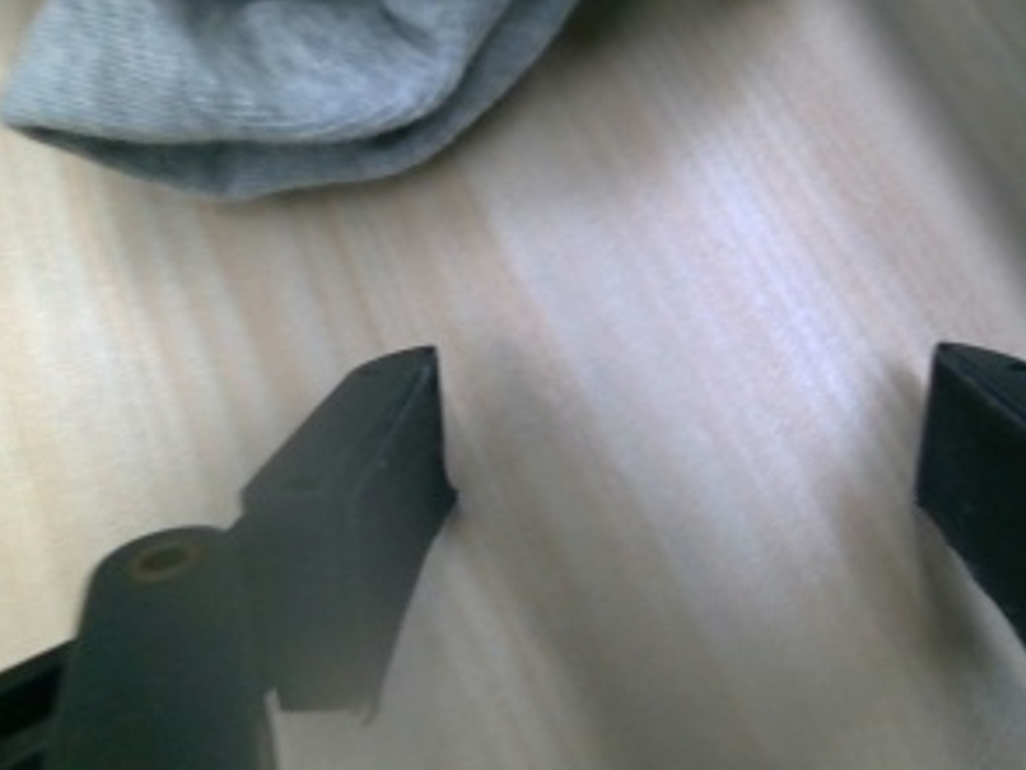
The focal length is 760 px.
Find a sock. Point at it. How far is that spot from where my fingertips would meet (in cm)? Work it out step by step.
Where the fingertips would meet: pixel (675, 393), depth ≈ 11.2 cm
Sock: pixel (295, 54), depth ≈ 9.7 cm
Forward = object depth - fingertip depth = 9.7 - 11.2 = -1.5 cm
Right of the fingertips ≈ -5.0 cm
Down from the fingertips ≈ -4.5 cm
Total distance = √(forward² + right² + down²) = √((-1.5)² + (-5.0)² + (-4.5)²) = 6.9 cm
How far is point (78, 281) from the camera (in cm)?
11.6
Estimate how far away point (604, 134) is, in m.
0.12
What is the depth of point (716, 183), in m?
0.12
